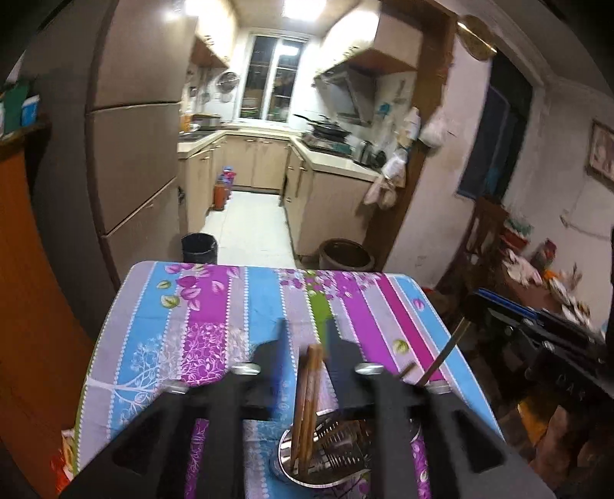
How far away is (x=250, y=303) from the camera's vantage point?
1.547 ft

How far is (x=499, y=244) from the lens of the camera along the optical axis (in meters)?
1.498

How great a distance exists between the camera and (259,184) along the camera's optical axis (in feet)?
9.564

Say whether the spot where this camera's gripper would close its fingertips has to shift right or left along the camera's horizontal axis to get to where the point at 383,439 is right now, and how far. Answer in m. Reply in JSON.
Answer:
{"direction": "right", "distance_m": 0.022}

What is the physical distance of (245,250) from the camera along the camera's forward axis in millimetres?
1925

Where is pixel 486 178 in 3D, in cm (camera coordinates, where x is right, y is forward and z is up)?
(147.6, 143.3, 68.2)

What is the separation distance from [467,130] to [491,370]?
1677 mm

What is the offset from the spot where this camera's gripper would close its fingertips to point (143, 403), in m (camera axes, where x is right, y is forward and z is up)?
(-0.247, 0.116, -0.183)

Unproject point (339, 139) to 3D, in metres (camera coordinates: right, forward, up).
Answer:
(0.299, 1.905, 1.091)

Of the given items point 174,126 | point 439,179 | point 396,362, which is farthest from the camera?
point 439,179

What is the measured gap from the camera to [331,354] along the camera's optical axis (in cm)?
9.0

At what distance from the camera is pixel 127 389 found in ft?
0.829

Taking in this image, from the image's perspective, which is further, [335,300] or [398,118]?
[398,118]

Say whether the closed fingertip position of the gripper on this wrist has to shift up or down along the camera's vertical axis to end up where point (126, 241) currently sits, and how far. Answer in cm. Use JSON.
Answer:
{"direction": "up", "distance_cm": 9.9}

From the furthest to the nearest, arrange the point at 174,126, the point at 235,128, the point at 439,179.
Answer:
the point at 235,128 → the point at 439,179 → the point at 174,126

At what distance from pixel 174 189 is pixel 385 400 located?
1.142m

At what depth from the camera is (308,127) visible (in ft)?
9.425

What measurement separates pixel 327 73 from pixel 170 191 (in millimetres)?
2085

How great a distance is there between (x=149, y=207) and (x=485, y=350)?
84.67 inches

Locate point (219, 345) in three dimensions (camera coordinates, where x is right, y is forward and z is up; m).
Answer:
(-0.151, 0.377, -0.147)

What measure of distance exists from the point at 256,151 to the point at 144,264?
2.533 m

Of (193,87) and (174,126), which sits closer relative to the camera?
(174,126)

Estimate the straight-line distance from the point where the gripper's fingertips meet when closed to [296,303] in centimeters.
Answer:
37.4

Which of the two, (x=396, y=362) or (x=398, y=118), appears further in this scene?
(x=398, y=118)

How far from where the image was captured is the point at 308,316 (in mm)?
478

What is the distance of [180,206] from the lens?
4.705 ft

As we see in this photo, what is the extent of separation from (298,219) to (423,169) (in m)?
1.001
